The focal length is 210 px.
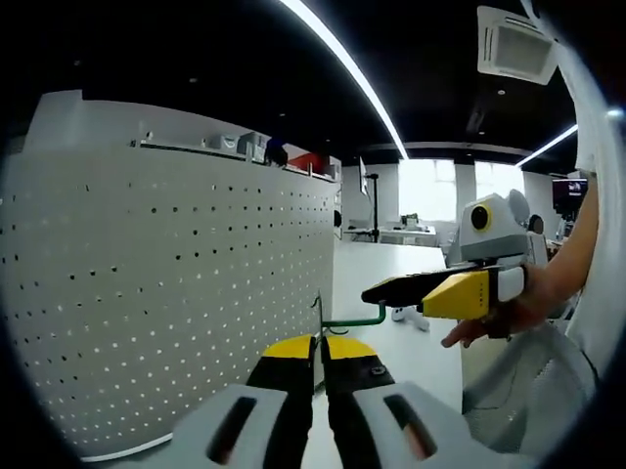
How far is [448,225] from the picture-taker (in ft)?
15.064

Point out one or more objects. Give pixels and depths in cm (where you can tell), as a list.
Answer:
- white pegboard [176, 293]: 18.6 cm
- green hook [354, 321]

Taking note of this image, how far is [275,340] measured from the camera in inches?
13.29

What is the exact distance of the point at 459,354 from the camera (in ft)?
1.090

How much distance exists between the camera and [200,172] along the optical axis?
0.202 m

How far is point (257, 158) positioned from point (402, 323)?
9.569 feet

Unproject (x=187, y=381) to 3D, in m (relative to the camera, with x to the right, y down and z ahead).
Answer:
(-0.168, 0.187, 0.182)

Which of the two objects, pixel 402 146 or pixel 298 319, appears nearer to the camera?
pixel 298 319

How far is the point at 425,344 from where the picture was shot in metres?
0.400

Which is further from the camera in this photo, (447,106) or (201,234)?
(447,106)

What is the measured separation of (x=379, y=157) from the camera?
5.142m

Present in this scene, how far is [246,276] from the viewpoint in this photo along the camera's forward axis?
0.916 ft

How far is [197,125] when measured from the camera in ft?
7.290

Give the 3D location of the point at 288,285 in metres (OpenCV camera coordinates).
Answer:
(-0.050, 0.084, 0.363)

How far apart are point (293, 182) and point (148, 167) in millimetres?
248

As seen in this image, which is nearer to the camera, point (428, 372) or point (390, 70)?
point (428, 372)

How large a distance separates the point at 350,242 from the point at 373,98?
1952 millimetres

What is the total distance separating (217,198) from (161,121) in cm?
278.4
